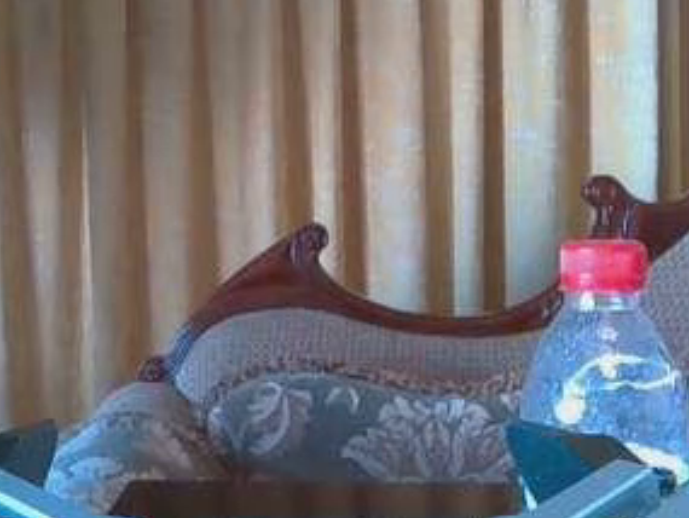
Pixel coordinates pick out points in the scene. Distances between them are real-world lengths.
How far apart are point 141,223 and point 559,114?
3.531 ft

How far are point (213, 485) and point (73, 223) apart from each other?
1.84 metres

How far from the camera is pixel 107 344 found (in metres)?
2.47

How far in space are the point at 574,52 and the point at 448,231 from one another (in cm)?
52.8

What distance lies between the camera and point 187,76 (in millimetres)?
2372

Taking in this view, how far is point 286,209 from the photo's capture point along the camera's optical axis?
2.40 metres

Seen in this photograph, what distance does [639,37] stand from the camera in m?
2.31

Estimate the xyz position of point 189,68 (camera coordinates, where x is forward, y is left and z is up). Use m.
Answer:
(2.369, 0.394, 0.481)

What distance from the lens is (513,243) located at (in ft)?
7.94

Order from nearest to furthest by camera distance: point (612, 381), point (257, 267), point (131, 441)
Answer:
point (612, 381)
point (131, 441)
point (257, 267)

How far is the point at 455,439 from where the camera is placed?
162.5 cm

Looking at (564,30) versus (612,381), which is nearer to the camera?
(612,381)

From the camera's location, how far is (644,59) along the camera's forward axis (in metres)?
2.31

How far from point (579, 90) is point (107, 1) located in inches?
46.95

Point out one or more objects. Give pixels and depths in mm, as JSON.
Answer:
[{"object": "bottle", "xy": [608, 364], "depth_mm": 379}]

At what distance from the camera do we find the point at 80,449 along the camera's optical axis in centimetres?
146.5

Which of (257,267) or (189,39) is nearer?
(257,267)

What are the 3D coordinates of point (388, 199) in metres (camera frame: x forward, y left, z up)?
(2.398, -0.103, 0.148)
